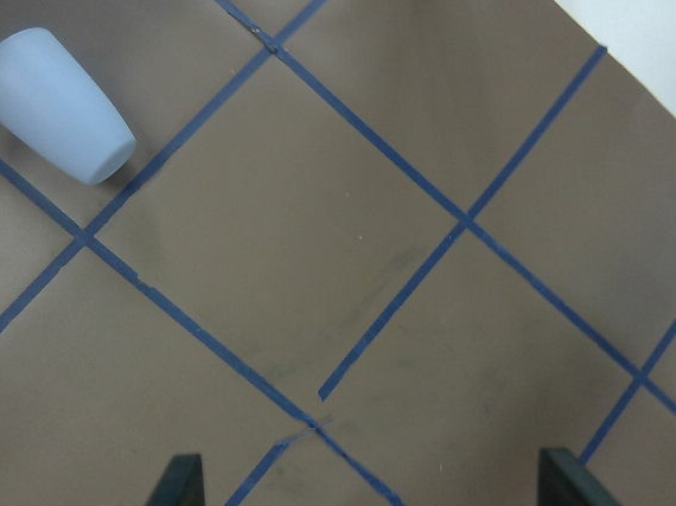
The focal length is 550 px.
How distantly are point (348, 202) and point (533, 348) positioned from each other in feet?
0.736

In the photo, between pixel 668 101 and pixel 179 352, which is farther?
pixel 668 101

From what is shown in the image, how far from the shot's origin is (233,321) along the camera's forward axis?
47.5cm

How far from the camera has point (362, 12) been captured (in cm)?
52.3

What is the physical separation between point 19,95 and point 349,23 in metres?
0.290

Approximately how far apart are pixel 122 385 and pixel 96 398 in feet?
0.075

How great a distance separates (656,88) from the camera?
0.577 m

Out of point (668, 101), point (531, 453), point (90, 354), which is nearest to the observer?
point (90, 354)

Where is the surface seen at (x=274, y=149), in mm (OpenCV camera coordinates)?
(-57, -93, 496)

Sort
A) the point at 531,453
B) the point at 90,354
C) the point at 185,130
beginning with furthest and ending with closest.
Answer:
the point at 531,453
the point at 185,130
the point at 90,354

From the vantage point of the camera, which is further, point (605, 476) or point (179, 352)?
point (605, 476)

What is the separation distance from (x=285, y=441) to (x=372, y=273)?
0.167 meters

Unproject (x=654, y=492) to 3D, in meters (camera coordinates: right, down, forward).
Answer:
(0.307, 0.233, 0.535)

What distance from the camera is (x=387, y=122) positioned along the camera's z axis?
1.700ft

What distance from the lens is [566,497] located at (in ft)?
0.420

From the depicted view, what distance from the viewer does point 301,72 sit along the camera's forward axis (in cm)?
50.7

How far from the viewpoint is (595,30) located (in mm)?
571

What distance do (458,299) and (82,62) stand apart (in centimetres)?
39.4

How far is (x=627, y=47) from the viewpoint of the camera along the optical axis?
575mm

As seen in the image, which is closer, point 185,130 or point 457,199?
point 185,130

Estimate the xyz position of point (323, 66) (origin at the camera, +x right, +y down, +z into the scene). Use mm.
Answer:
(-14, -172, 511)

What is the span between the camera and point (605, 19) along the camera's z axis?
22.60 inches

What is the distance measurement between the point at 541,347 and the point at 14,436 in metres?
0.467
